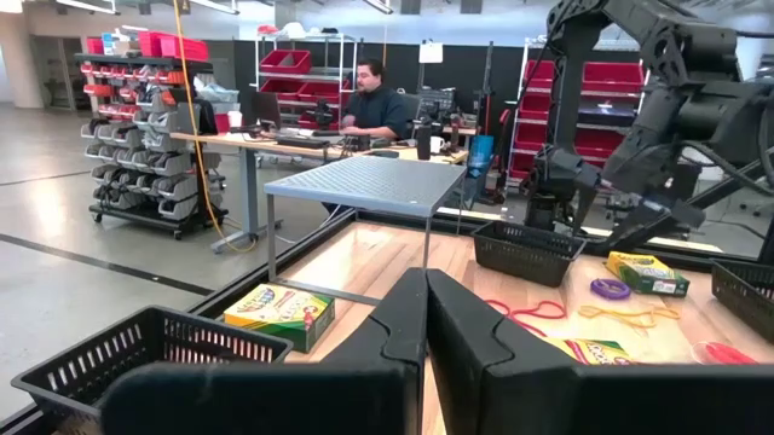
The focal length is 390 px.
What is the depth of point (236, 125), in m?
2.621
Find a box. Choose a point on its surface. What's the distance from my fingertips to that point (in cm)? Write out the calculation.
Where the fingertips would meet: at (426, 290), depth: about 11.0 cm
Box: at (288, 313), depth: about 41.1 cm
Forward = object depth - fingertip depth = 41.1 - 11.0 = 30.1 cm
Right of the fingertips: about -11.7 cm
Down from the fingertips: about 7.8 cm
Total distance = sqrt(forward^2 + right^2 + down^2) = sqrt(30.1^2 + (-11.7)^2 + 7.8^2) = 33.2 cm
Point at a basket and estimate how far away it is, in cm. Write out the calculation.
Position in the image: (527, 253)
Edges: (473, 237), (568, 264)
Size in pixels = sqrt((568 - 473)^2 + (264 - 237)^2) = 99 px
Physical size: about 14.2 cm
Distance = focal length * physical size / size in pixels = 390 * 14.2 / 99 = 55.9 cm
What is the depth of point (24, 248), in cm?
243.7
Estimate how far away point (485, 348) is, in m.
0.063
